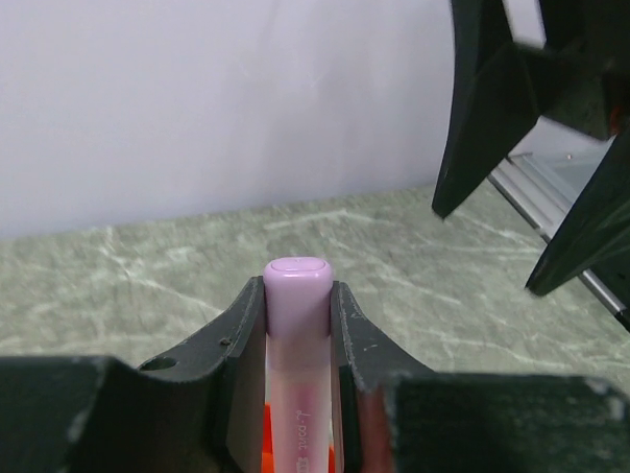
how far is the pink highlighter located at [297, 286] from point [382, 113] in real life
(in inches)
16 in
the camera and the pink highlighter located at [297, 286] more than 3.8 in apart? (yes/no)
yes
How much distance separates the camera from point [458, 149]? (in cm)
20 cm
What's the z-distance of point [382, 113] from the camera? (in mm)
489 mm
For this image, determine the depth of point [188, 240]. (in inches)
18 in
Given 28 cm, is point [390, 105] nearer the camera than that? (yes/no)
no
